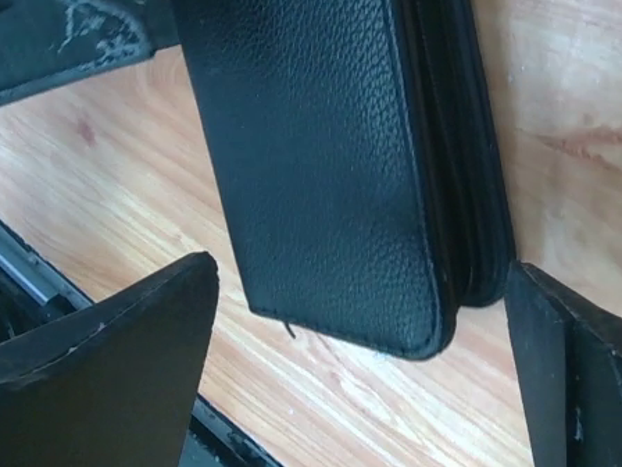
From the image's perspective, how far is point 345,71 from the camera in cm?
15.7

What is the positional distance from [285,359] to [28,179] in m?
0.228

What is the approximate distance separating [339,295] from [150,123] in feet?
0.461

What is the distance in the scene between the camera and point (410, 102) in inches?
5.88

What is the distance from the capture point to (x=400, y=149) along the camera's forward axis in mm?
150

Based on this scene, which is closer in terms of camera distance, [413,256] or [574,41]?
[574,41]

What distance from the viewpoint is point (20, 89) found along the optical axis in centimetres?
16.8

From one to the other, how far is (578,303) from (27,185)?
1.230 ft

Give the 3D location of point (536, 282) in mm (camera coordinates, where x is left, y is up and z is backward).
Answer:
(-46, -10, -117)

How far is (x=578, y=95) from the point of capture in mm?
140

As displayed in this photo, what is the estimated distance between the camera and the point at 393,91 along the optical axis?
15.0 centimetres

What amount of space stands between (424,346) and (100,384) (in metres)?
0.097

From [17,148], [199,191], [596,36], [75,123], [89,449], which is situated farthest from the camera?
[17,148]

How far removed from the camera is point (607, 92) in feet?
0.444

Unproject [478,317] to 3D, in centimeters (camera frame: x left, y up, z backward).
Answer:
(-5.3, -2.7, -18.6)

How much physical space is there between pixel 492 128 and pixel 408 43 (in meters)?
0.033

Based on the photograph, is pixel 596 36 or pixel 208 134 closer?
pixel 596 36

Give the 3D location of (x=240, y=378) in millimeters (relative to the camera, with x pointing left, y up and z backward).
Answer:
(32, -69, -297)

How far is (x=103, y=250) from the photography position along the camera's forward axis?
0.354 meters

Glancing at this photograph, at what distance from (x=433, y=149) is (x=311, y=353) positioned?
125 mm

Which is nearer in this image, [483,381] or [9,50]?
[9,50]

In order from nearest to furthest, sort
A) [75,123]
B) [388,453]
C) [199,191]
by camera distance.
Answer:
[388,453] → [199,191] → [75,123]

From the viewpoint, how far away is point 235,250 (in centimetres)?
22.3
